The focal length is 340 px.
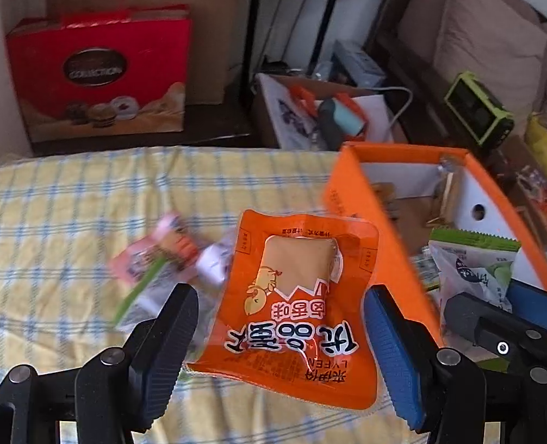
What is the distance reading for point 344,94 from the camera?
0.758 m

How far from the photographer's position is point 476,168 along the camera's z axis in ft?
1.080

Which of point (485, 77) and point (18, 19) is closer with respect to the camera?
point (18, 19)

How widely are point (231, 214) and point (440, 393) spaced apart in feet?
0.848

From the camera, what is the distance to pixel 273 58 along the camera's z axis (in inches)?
38.46

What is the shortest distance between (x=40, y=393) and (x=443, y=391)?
99 mm

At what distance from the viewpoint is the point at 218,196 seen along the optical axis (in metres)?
0.317

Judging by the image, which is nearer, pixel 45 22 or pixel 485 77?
pixel 45 22

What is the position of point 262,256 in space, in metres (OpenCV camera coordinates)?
(-0.004, 0.013, 0.126)

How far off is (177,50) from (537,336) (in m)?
0.569

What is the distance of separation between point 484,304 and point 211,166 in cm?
28.1

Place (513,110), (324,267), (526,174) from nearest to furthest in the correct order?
(324,267)
(526,174)
(513,110)

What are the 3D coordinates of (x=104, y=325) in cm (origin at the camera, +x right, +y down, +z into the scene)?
(-12.5, 7.8, 21.9)

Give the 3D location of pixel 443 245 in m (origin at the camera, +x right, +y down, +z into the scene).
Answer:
(0.082, 0.012, 0.147)

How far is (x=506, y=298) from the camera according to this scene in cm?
14.0

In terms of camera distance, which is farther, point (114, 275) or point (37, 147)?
point (37, 147)

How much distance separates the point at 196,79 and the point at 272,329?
2.090 feet

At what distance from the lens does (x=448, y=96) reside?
59.8cm

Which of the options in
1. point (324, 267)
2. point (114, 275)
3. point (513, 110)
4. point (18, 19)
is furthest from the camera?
point (513, 110)

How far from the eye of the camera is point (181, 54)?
0.491 meters

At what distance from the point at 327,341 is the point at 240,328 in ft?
0.097

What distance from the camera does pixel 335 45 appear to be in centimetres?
99.2

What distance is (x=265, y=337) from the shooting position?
107mm
